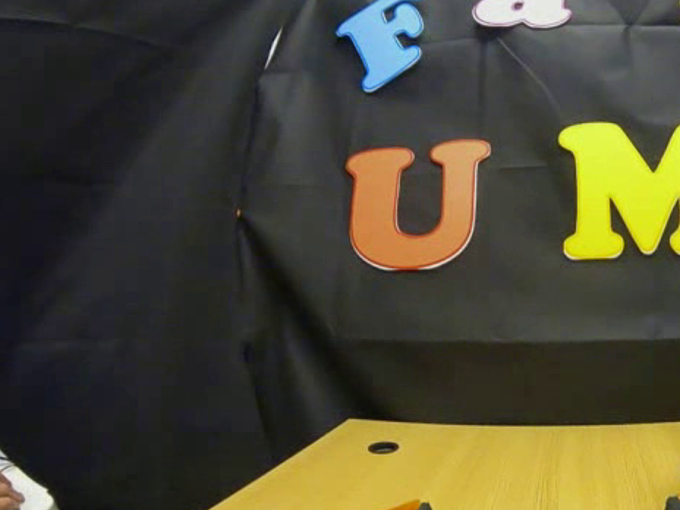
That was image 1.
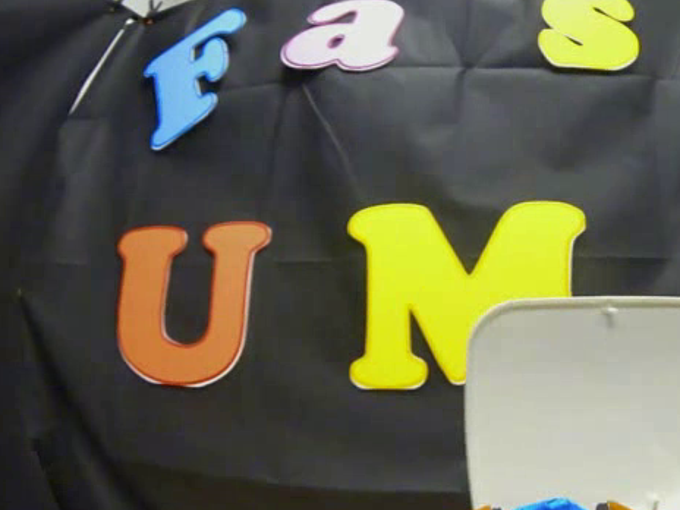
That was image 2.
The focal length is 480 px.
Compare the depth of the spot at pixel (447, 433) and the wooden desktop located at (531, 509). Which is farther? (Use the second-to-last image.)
the spot at pixel (447, 433)
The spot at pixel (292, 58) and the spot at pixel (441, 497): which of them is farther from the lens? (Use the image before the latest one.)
the spot at pixel (292, 58)
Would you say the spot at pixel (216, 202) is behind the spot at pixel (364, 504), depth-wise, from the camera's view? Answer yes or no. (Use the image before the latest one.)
yes
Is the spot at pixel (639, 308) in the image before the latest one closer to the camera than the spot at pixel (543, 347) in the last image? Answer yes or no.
no
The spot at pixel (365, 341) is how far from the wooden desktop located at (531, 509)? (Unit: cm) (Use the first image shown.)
47.6 cm
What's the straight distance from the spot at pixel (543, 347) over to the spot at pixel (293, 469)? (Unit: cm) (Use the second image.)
47.6 cm
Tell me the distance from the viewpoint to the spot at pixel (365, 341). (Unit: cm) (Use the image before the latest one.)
85.0 cm
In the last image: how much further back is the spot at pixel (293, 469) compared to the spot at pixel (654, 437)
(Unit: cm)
36.9 cm
